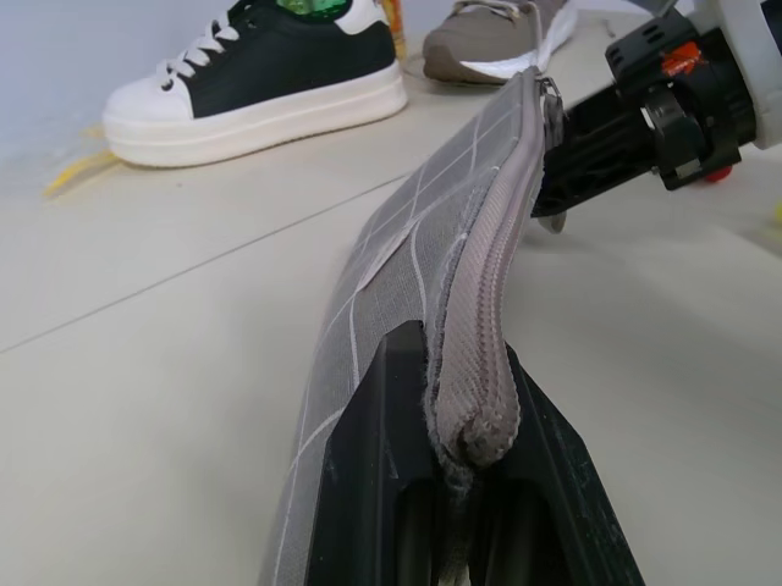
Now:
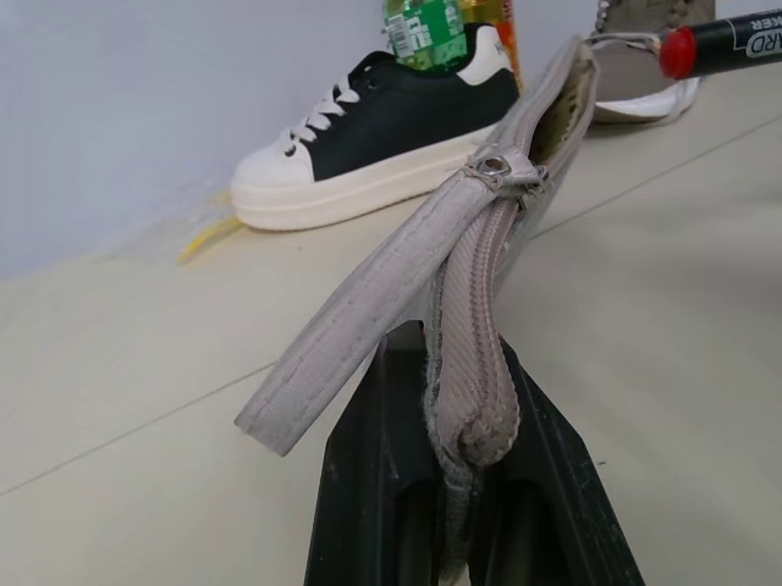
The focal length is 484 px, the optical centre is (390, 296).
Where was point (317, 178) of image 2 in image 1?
[196, 115]
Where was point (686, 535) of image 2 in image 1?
hidden
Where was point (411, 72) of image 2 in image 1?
[291, 15]
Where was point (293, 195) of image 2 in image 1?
[172, 131]
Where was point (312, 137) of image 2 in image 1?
[190, 72]
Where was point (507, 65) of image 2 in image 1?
[383, 18]
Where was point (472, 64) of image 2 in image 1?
[349, 13]
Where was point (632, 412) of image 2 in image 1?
hidden
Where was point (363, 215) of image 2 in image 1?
[245, 155]
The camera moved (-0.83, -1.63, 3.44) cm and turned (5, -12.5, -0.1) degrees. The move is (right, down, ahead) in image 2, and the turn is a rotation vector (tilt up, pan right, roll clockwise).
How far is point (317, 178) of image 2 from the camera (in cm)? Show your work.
In image 1: (196, 115)
Lens distortion: small
Without the rotation = (196, 115) rotated by (-5, 12.5, 0.1) degrees = (314, 171)
Parallax in y = 171 − 178 = -7 px, too small to triangulate
Depth by eye ≈ 36.9 cm
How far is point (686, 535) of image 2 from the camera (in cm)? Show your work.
In image 1: hidden, so can't triangulate
Depth by eye ≈ 12.9 cm
